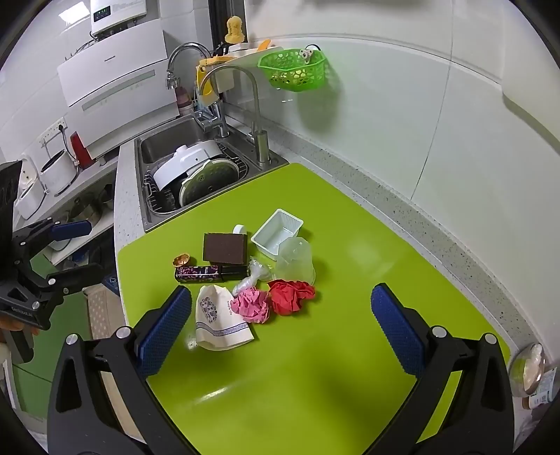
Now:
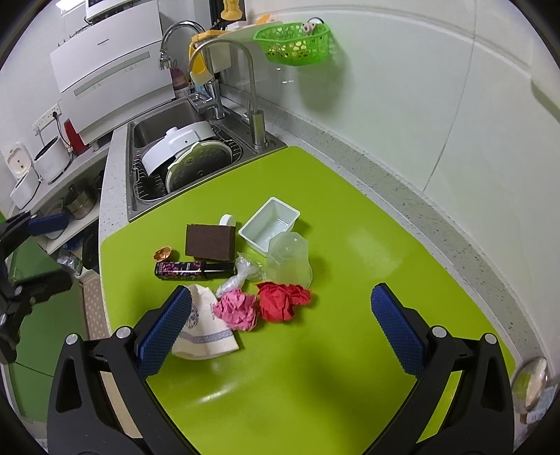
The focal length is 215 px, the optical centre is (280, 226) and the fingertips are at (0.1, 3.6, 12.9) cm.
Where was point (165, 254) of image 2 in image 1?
[183, 260]
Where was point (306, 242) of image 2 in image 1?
[309, 246]
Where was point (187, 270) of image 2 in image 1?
[206, 273]
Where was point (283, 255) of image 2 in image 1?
[291, 256]
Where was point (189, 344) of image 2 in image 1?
[211, 336]
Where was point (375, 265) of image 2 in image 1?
[371, 267]
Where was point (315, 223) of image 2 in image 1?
[317, 231]
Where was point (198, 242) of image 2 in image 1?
[215, 249]
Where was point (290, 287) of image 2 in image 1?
[297, 283]
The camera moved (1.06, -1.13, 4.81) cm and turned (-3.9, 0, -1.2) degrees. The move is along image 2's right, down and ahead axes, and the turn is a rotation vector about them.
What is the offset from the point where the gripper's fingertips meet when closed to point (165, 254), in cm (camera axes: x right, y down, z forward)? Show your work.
In image 1: (183, 260)
Lens distortion: too large to triangulate
Depth ~ 30.6 cm
Right of the camera ~ -18.3 cm
Down from the camera ~ 4.5 cm
Offset = (right, down, depth) - fingertips = (-18.3, 4.5, 30.6) - (0.1, 3.6, 12.9) = (-18.4, 0.9, 17.7) cm
If I closed now, would that point be between the fingertips? no
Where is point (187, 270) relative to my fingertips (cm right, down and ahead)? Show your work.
In image 1: (206, 273)
Lens distortion: too large to triangulate
Depth ~ 27.8 cm
Right of the camera ~ -13.0 cm
Down from the camera ~ 6.1 cm
Offset = (right, down, depth) - fingertips = (-13.0, 6.1, 27.8) - (0.1, 3.6, 12.9) = (-13.1, 2.5, 14.9) cm
If I closed now, would that point be between the fingertips? no
